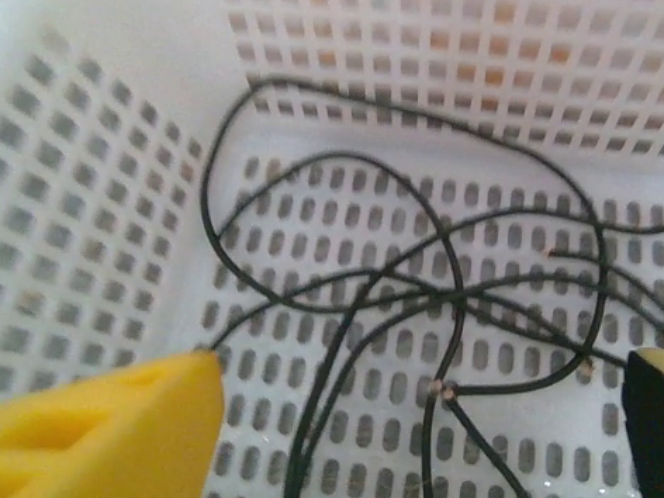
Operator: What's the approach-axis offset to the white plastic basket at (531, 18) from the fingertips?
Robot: Around 4.7 in.
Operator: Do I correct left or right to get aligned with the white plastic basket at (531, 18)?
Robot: Right.
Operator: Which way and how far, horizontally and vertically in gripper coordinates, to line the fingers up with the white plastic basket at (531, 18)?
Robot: 1.4 in to the right, then 1.5 in up.
